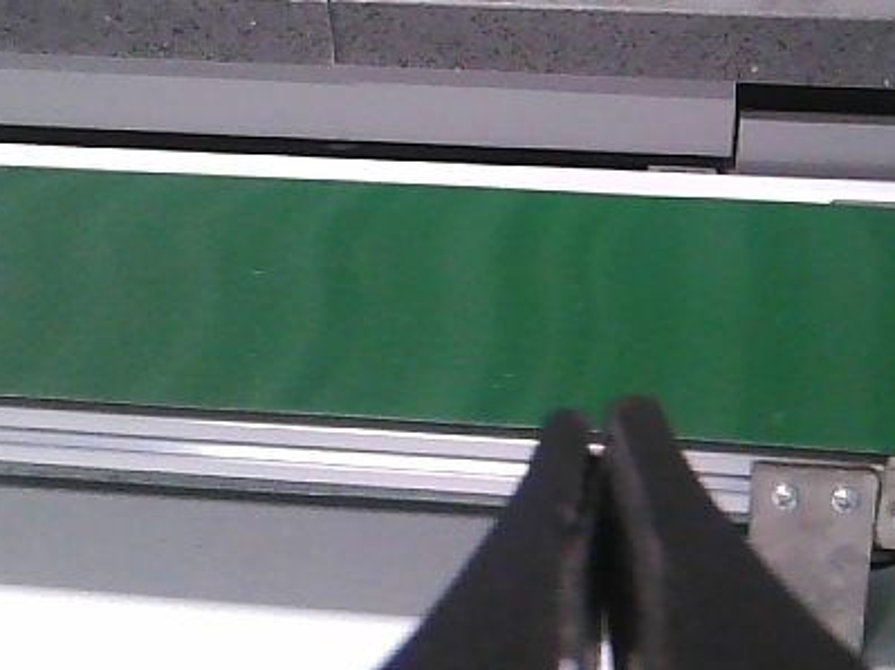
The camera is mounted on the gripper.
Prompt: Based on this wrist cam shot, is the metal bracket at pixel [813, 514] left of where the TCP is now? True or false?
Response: false

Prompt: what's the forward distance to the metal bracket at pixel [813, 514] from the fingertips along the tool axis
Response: Approx. 155 mm.

